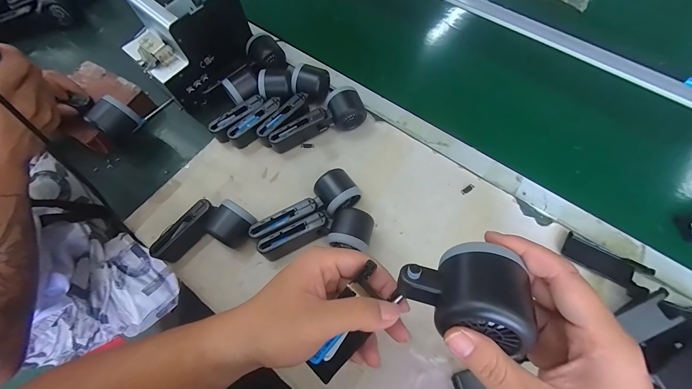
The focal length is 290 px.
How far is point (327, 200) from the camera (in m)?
0.403
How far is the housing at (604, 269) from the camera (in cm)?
40.3
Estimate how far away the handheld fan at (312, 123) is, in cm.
49.3
